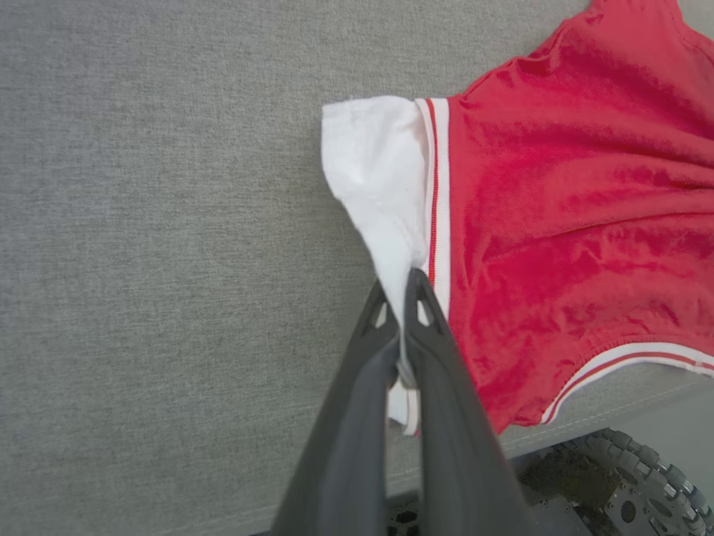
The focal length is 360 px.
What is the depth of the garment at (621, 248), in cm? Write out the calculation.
Real span ~ 21.6 cm
Edges: (542, 45), (667, 364)
Apparent span = sqrt((667 - 542)**2 + (364 - 45)**2) = 343 px
Distance from the camera = focal length * real span / apparent span = 360 * 21.6 / 343 = 22.7 cm
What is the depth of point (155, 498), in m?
0.143
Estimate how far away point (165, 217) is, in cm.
14.8
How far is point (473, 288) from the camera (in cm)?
18.8
